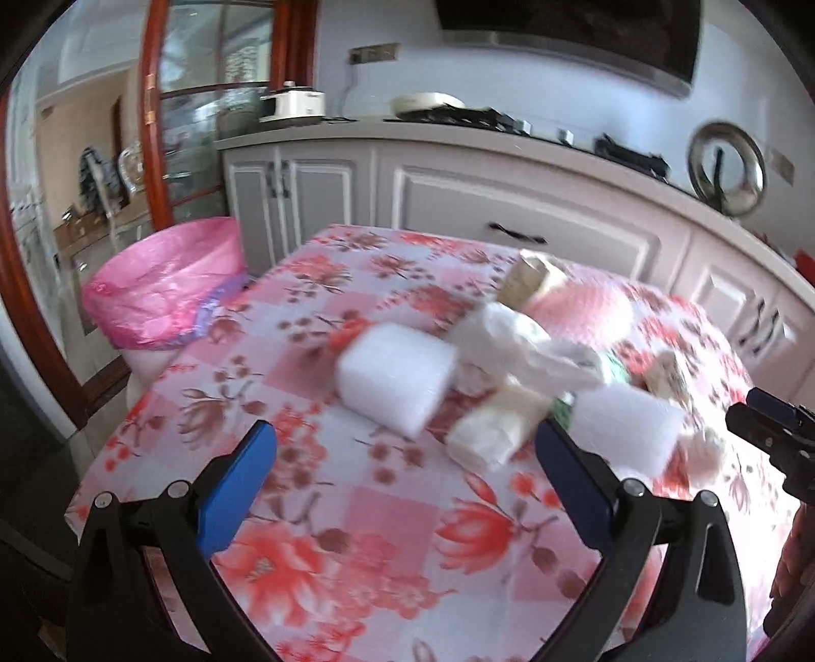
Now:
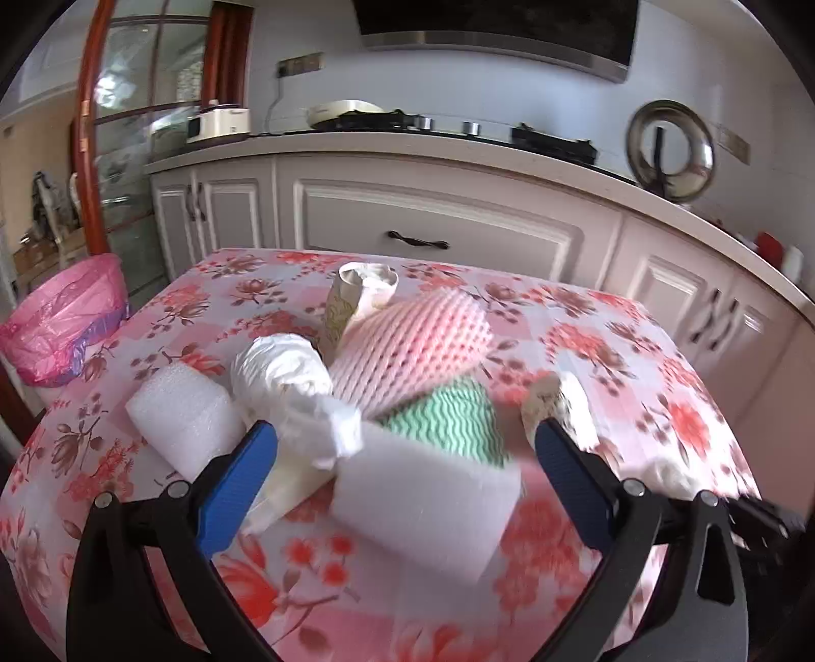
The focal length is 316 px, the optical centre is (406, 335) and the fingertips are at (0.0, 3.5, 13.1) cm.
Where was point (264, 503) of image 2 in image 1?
[507, 441]
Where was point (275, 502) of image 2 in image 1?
[513, 440]
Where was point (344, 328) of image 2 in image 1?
[522, 304]
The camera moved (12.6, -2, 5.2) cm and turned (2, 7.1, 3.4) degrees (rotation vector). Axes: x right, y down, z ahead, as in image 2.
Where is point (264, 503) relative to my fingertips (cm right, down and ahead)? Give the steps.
Same point in image 1: (507, 441)
Lens distortion: too large to triangulate
Estimated depth ≈ 14.5 cm
Right of the camera ≈ -8.0 cm
Down from the camera ≈ 9.4 cm
From the fingertips = (right, down, depth) - fingertips = (-8.0, 9.4, 14.5) - (0.0, 3.5, 13.1) = (-8.0, 5.9, 1.4) cm
If I closed now, would that point be between the fingertips? no
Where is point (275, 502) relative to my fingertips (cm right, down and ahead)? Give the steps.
Same point in image 1: (513, 440)
Lens distortion: too large to triangulate
Estimated depth ≈ 14.9 cm
Right of the camera ≈ -7.4 cm
Down from the camera ≈ 9.5 cm
From the fingertips = (right, down, depth) - fingertips = (-7.4, 9.5, 14.9) - (0.0, 3.5, 13.1) = (-7.4, 6.0, 1.8) cm
If I closed now, would that point be between the fingertips? no
